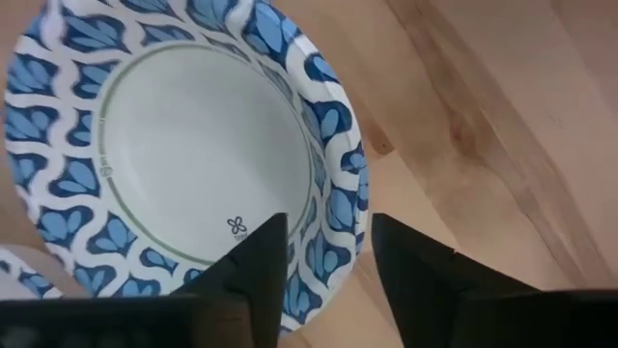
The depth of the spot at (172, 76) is 0.168 metres.
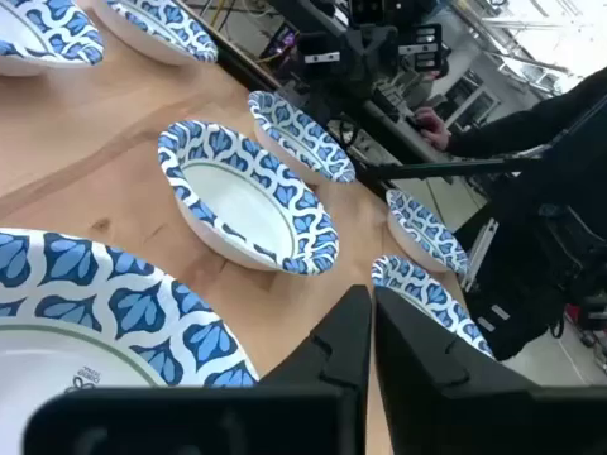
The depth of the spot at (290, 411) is 0.035 metres.
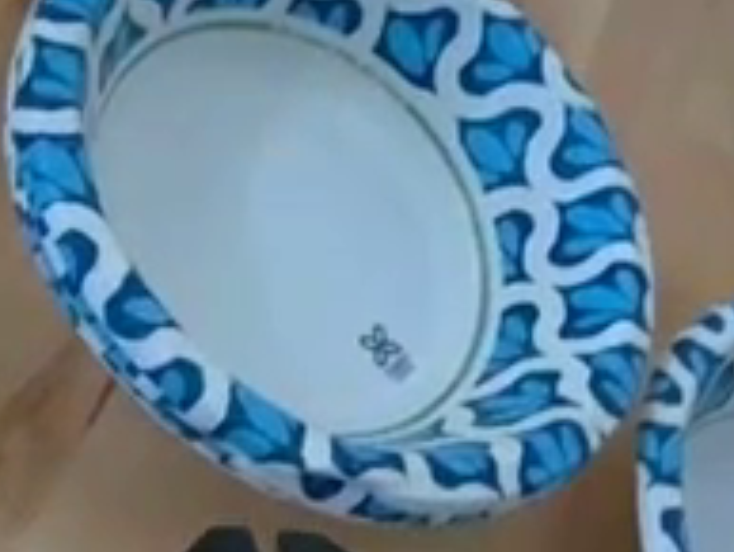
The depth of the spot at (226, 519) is 0.310 metres.
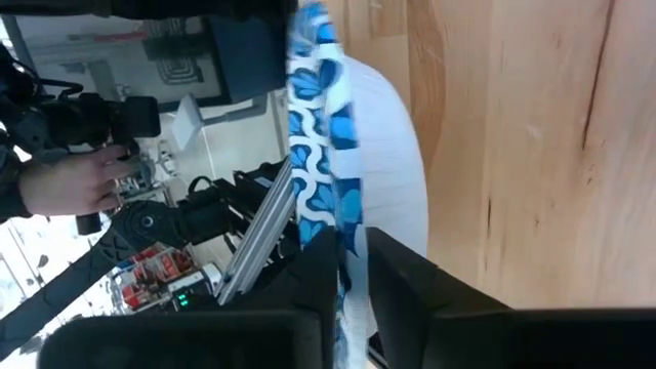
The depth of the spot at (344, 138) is 0.091 metres.
